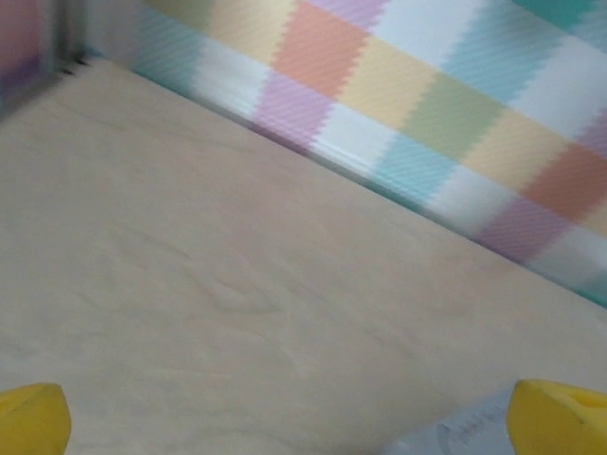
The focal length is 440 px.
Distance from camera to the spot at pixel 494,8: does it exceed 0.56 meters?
Nope.

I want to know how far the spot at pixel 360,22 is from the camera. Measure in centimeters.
48.2 centimeters.

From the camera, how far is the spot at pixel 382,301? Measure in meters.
0.467 meters.

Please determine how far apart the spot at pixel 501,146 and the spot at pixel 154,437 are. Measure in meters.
0.483 meters.

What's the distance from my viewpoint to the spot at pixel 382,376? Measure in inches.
16.0 inches.

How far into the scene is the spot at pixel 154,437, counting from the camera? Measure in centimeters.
29.8 centimeters.

